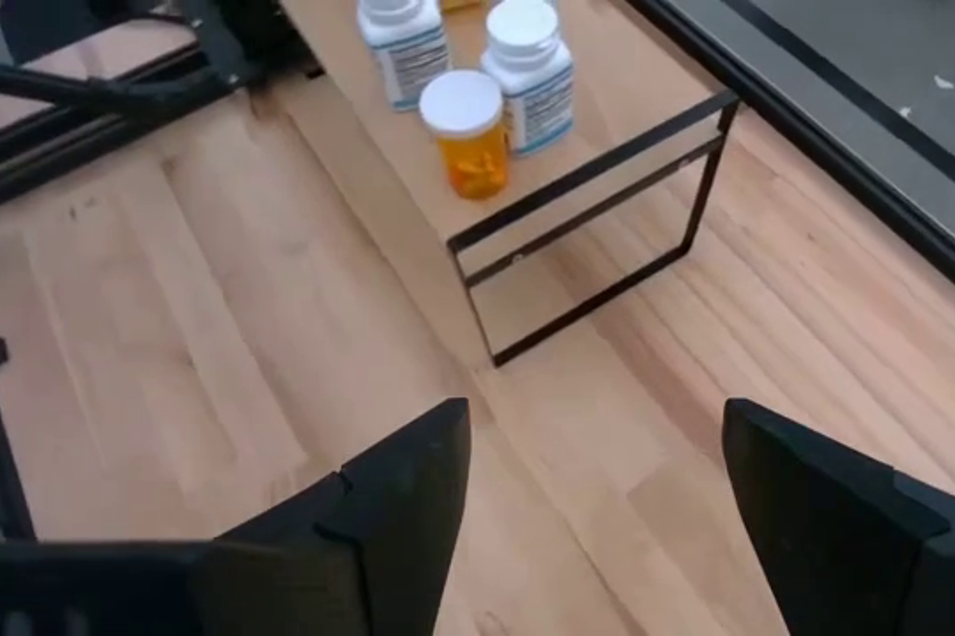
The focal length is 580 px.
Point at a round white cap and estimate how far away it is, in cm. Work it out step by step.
Position in the image: (527, 36)
Opposite edges: (487, 28), (557, 28)
Span in pixels = 557 - 487 = 70 px
Physical span ~ 3.9 cm
Distance from the camera = focal length * physical span / span in pixels = 580 * 3.9 / 70 = 32.3 cm
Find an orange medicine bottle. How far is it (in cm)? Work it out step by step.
Position in the image: (460, 98)
Opposite edges: (450, 71), (491, 195)
Span in pixels = sqrt((491 - 450)**2 + (195 - 71)**2) = 131 px
Physical span ~ 7.6 cm
Distance from the camera = focal length * physical span / span in pixels = 580 * 7.6 / 131 = 33.6 cm
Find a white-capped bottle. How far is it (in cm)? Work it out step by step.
Position in the image: (418, 59)
Opposite edges: (376, 57), (446, 40)
Span in pixels = sqrt((446 - 376)**2 + (57 - 40)**2) = 72 px
Physical span ~ 4.6 cm
Distance from the camera = focal length * physical span / span in pixels = 580 * 4.6 / 72 = 37.1 cm
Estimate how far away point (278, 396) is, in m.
0.47
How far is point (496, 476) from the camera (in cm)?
44.0
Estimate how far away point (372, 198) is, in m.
0.55
